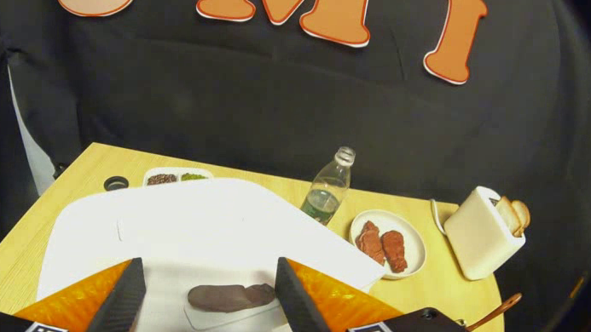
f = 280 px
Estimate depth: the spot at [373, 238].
I'd say 55.2 centimetres.
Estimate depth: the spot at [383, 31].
I'd say 50.5 centimetres.
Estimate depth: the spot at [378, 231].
I'd say 57.7 centimetres.
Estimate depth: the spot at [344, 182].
I'd say 43.8 centimetres.
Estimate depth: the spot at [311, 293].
I'd say 11.9 centimetres.
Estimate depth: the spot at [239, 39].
I'd say 50.0 centimetres.
